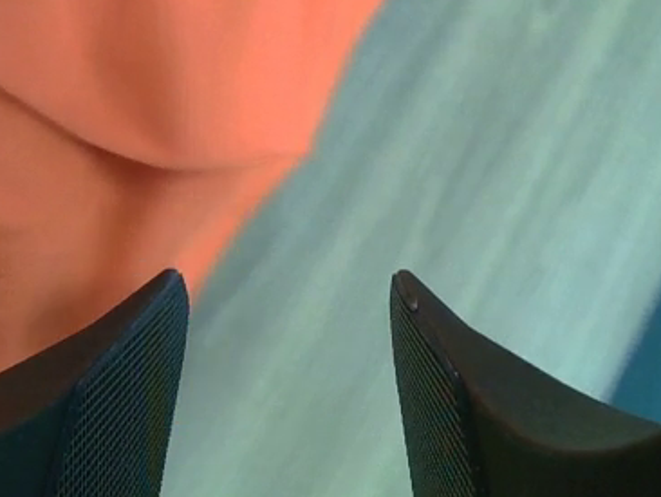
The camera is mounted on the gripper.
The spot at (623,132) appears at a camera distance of 323 millimeters.
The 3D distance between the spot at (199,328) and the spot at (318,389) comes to 56 millimeters.
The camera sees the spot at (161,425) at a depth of 126 millimeters.
